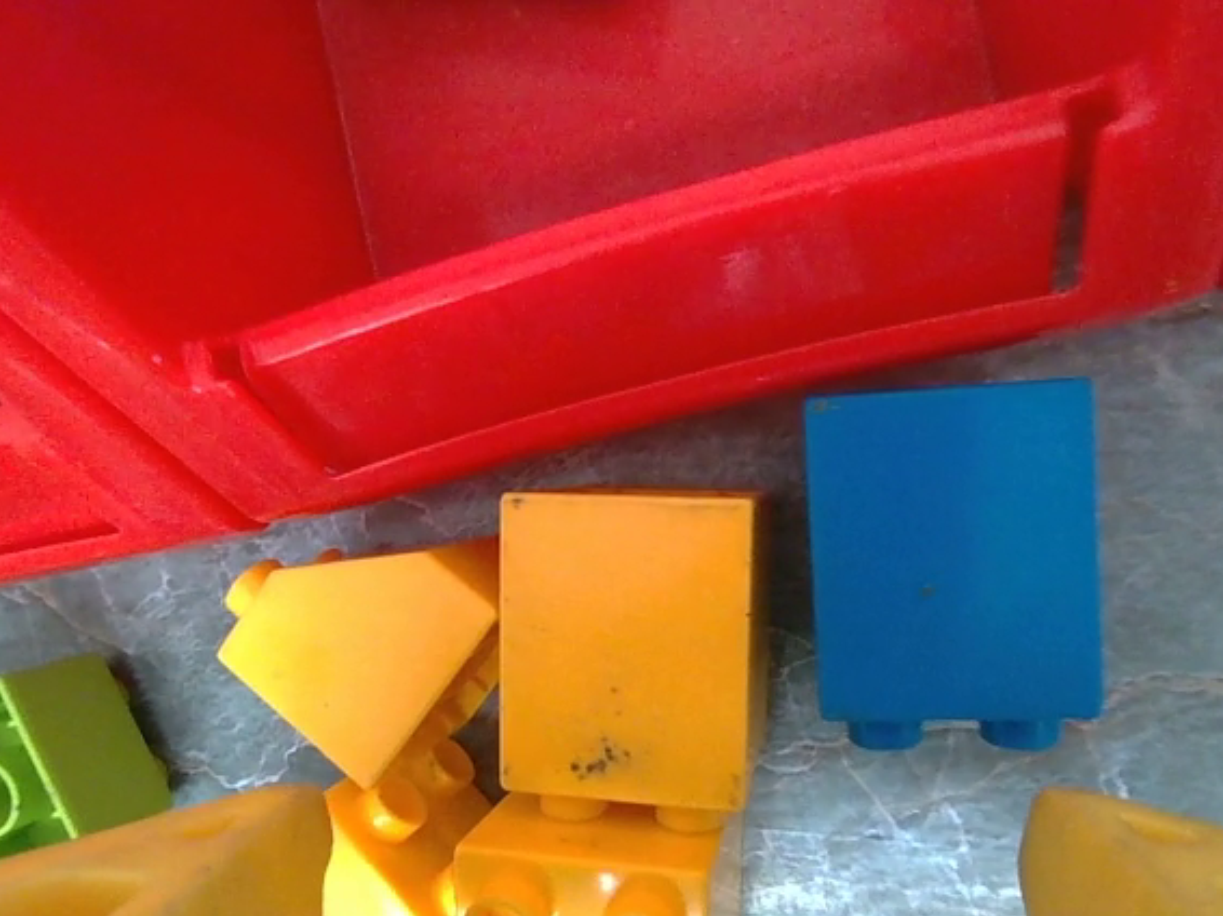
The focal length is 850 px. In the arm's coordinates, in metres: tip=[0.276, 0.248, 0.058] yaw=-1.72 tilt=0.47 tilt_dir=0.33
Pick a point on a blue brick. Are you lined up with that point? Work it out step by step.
Blue brick: pixel (949, 495)
Where the gripper would land: (696, 799)
Gap right in the image: about 0.029 m
Gap up in the image: about 0.037 m
Image right, in the arm's axes = (cos(yaw), sin(yaw)) = (cos(-1.72), sin(-1.72)) = (-0.149, -0.989)
Image up, in the arm's axes = (-sin(yaw), cos(yaw)) = (0.989, -0.149)
Move = gap right * image right + gap up * image up = 0.029 * (-0.149, -0.989) + 0.037 * (0.989, -0.149) = (0.032, -0.034) m
Target = tip + move = (0.276, 0.248) + (0.032, -0.034) = (0.308, 0.214) m
Length of the move = sqrt(0.032^2 + (-0.034)^2) = 0.047 m
Lined up (within 0.02 m)? 0.047 >= 0.02, so no
